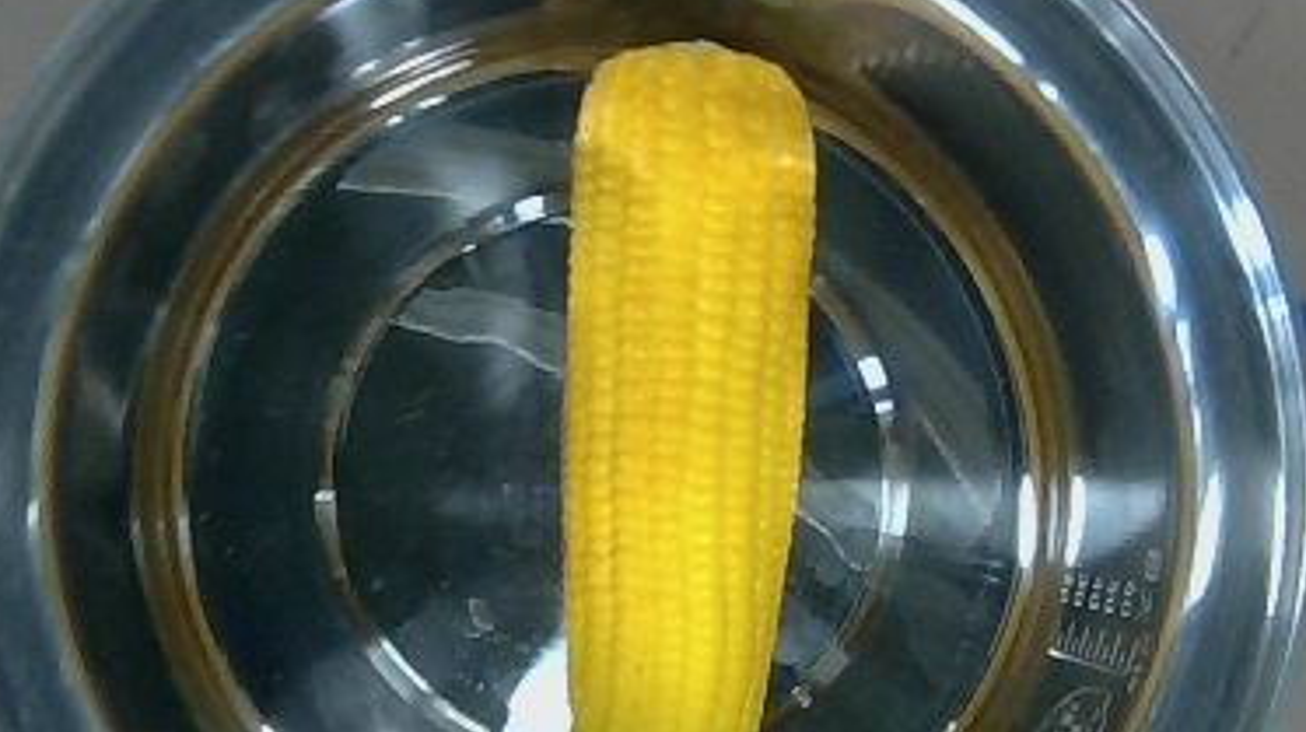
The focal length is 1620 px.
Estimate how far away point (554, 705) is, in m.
0.360
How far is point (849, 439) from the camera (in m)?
0.358
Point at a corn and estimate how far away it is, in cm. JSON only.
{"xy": [691, 169], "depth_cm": 30.1}
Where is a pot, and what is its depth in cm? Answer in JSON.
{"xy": [239, 376], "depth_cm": 33.4}
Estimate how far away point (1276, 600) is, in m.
0.282
